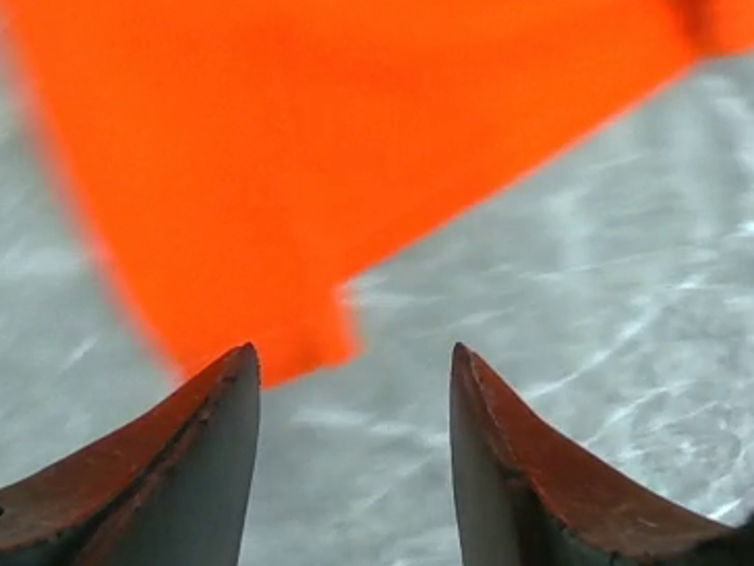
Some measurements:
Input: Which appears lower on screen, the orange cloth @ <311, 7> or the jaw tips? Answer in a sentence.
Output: In the photo, the jaw tips appear lower than the orange cloth @ <311, 7>.
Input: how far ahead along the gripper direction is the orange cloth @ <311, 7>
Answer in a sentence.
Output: Ignoring sideways offset, the orange cloth @ <311, 7> is ahead of the fingertips along the tool axis by 95 mm.
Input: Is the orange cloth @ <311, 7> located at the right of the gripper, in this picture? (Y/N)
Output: N
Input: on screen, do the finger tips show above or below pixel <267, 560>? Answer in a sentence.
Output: The finger tips appear above pixel <267, 560> in the picture.
